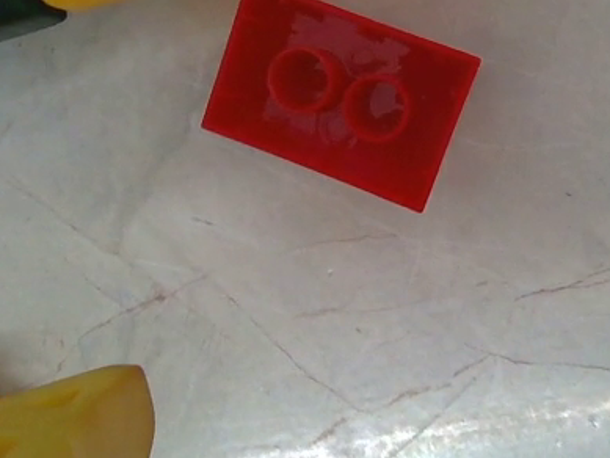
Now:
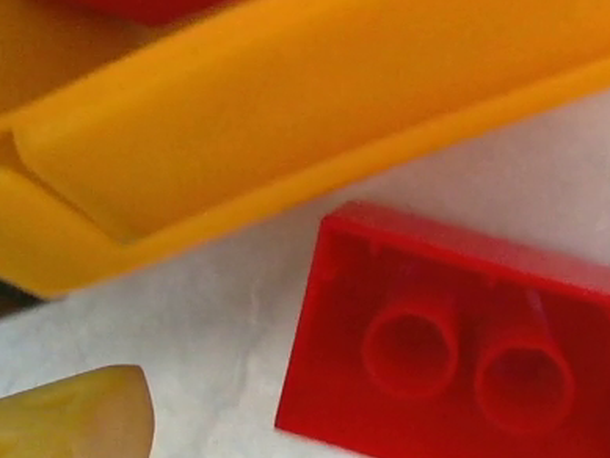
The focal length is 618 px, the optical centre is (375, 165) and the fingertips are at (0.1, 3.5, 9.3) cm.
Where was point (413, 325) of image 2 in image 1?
[305, 63]
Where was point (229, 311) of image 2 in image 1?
[179, 75]
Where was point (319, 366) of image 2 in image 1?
[236, 83]
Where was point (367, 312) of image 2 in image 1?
[274, 51]
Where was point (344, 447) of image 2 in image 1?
[252, 146]
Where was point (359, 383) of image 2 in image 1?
[263, 100]
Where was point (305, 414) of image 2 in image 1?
[223, 120]
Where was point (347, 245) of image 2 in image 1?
out of view
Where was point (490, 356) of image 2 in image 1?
[355, 84]
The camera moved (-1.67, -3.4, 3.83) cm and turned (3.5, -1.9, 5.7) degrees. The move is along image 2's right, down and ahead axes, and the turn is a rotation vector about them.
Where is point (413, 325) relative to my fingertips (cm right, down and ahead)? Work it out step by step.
In image 1: (305, 63)
Lens distortion: small
Corrected for the turn = (305, 63) rotated by (-3.5, 1.9, -5.7) degrees = (318, 108)
Shift in y = 108 - 325 = -217 px
Pixels from centre = 108 - 165 = -57 px
Depth = (focal length * move down - pixels from centre * move ahead) / shift = (618 * (-3.4) - (-57) * 3.83) / (-217) = (-2101.2 - (-218.31)) / (-217) = -1882.89 / (-217) = 8.7 cm
Right of the camera = (x - centre x) * depth / focal length = (413 - 375) * 8.7 / 618 = 0.5 cm
Down from the camera = (y - centre y) * depth / focal length = (325 - 165) * 8.7 / 618 = 2.3 cm
From the fingertips = (right, down, depth) - fingertips = (0.5, 2.3, 8.7) - (0.1, 3.5, 9.3) = (0.4, -1.2, -0.6) cm
Between the fingers? maybe
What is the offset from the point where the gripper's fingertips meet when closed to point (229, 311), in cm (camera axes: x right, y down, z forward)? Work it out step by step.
In image 1: (179, 75)
Lens distortion: small
Corrected for the turn = (179, 75) rotated by (-3.5, 1.9, -5.7) degrees = (196, 132)
Shift in y = 132 - 311 = -179 px
Pixels from centre = 132 - 165 = -33 px
Depth = (focal length * move down - pixels from centre * move ahead) / shift = (618 * (-3.4) - (-33) * 3.83) / (-179) = (-2101.2 - (-126.39)) / (-179) = -1974.81 / (-179) = 11.0 cm
Right of the camera = (x - centre x) * depth / focal length = (229 - 375) * 11.0 / 618 = -2.6 cm
Down from the camera = (y - centre y) * depth / focal length = (311 - 165) * 11.0 / 618 = 2.6 cm
From the fingertips = (right, down, depth) - fingertips = (-2.6, 2.6, 11.0) - (0.1, 3.5, 9.3) = (-2.7, -0.9, 1.7) cm
Between the fingers? no
